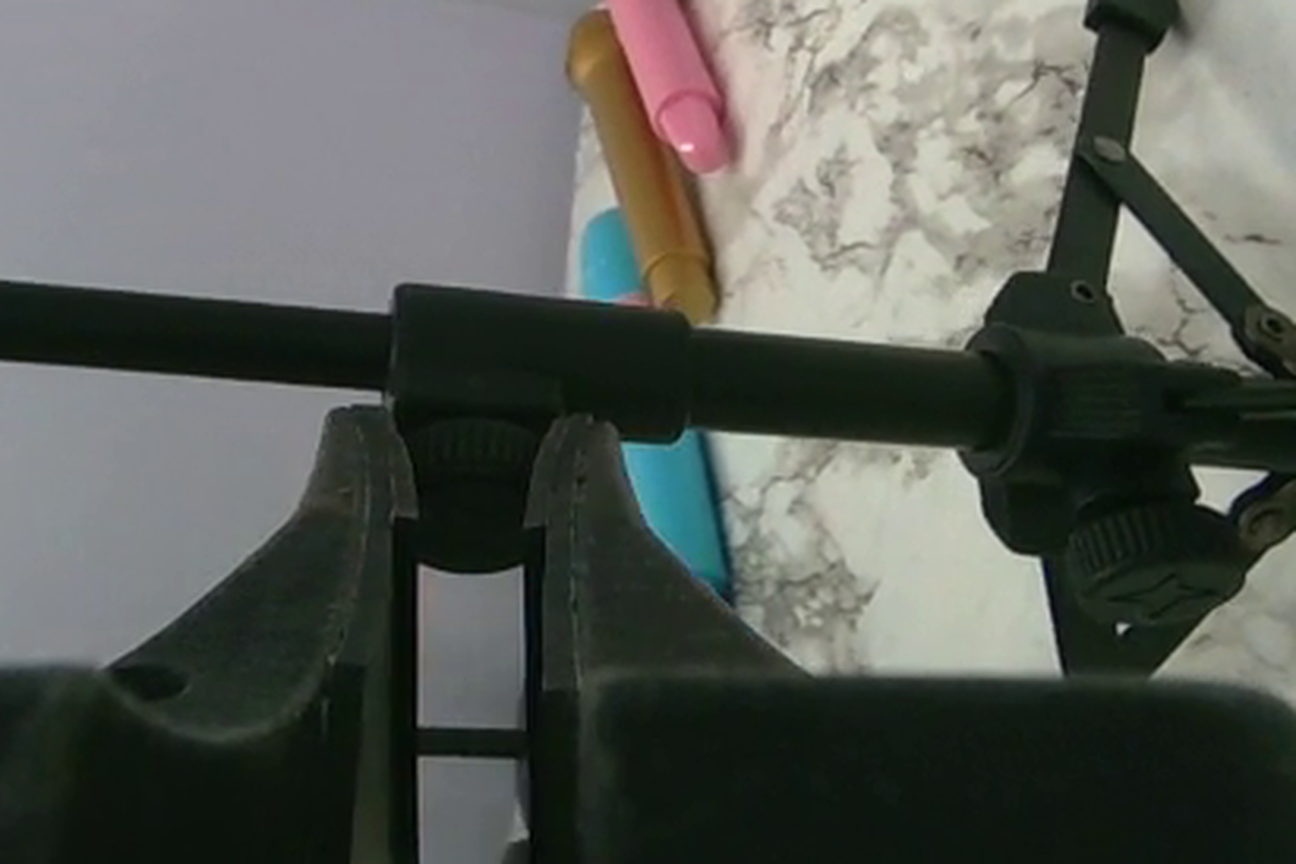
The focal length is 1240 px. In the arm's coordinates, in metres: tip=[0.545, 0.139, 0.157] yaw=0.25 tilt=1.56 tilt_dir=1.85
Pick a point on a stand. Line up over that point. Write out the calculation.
Stand: pixel (793, 379)
Where the gripper would land: (1151, 513)
Error right in the image ≈ 0.000 m
Error up in the image ≈ 0.016 m
Image right, in the arm's axes = (cos(yaw), sin(yaw)) = (cos(0.25), sin(0.25)) = (0.969, 0.247)
Image up, in the arm's axes = (-sin(yaw), cos(yaw)) = (-0.247, 0.969)
Move = error right × image right + error up × image up = 0.000 × (0.969, 0.247) + 0.016 × (-0.247, 0.969) = (-0.004, 0.016) m
Target = tip + move = (0.545, 0.139) + (-0.004, 0.016) = (0.541, 0.155) m
Distance to move = √((-0.004)² + 0.016²) = 0.016 m
Already lined up (within 0.02 m)? 0.016 < 0.02, so yes
